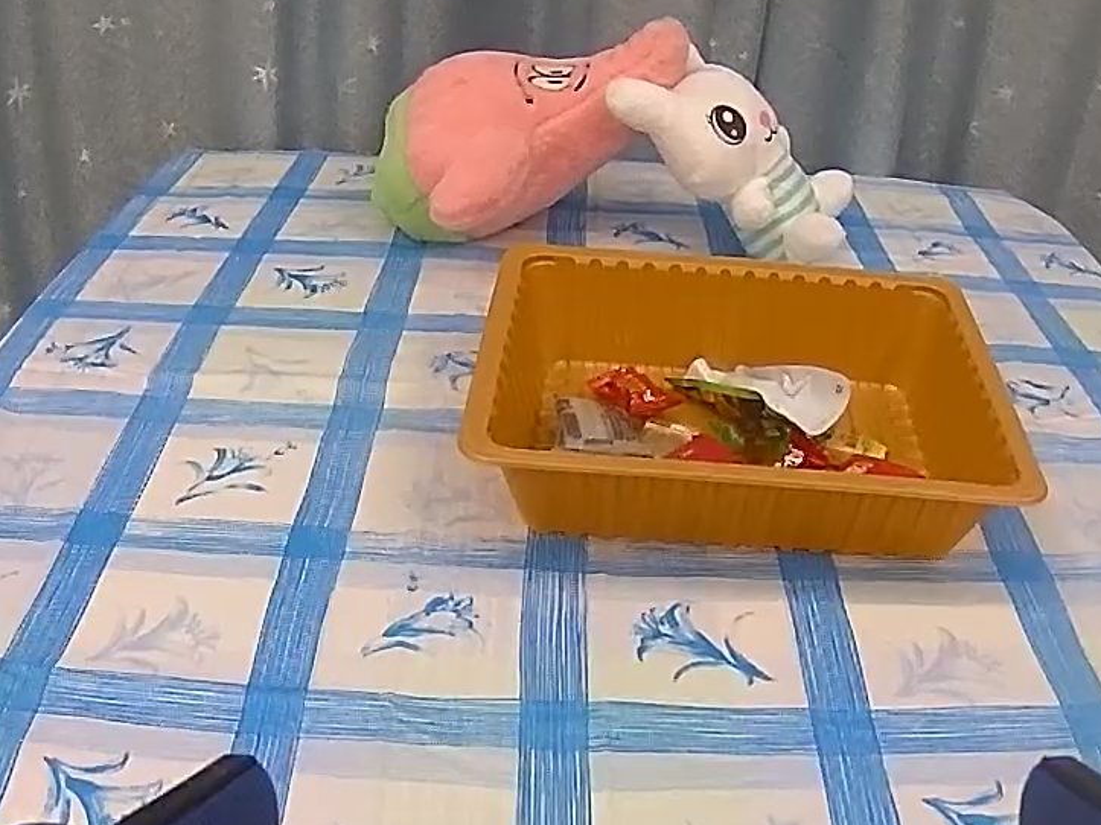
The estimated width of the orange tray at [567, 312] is 27.0 cm.
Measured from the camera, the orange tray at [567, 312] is 65.9 cm away.
